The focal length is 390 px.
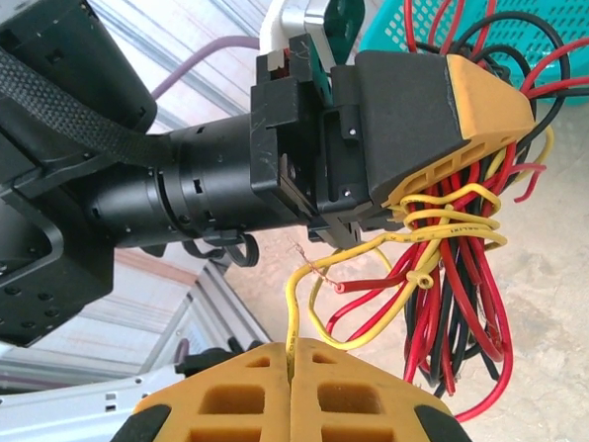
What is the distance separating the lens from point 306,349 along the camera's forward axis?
8.6 cm

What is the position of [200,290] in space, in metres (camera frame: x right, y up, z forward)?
(-0.170, -0.124, 0.699)

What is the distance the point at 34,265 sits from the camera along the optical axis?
171 mm

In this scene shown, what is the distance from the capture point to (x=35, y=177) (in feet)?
0.51

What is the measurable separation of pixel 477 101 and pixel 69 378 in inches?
28.97

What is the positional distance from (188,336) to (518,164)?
0.62 metres

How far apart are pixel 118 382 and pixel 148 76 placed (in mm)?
404

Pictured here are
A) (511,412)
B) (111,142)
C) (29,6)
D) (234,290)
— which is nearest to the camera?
(29,6)

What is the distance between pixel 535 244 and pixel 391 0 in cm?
32.4

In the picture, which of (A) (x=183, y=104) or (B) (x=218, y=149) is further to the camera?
(A) (x=183, y=104)

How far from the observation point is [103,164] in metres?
0.16

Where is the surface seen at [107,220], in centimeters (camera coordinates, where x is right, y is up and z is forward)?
(-8.9, 0.1, 18.3)

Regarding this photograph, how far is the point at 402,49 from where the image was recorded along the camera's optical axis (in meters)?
0.49

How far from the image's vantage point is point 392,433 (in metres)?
0.06

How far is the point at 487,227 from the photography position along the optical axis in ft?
0.46

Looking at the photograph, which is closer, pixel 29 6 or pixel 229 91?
pixel 29 6

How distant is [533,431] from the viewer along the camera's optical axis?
0.31m

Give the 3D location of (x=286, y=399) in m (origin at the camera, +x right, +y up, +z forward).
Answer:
(-0.001, -0.030, 0.066)

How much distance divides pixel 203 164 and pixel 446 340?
0.402ft

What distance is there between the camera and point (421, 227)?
0.485 feet

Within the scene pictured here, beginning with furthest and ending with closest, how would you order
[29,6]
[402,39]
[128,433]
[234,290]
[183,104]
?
[234,290]
[183,104]
[402,39]
[29,6]
[128,433]

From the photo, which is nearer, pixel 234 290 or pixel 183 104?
pixel 183 104

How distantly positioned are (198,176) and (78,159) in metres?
0.05
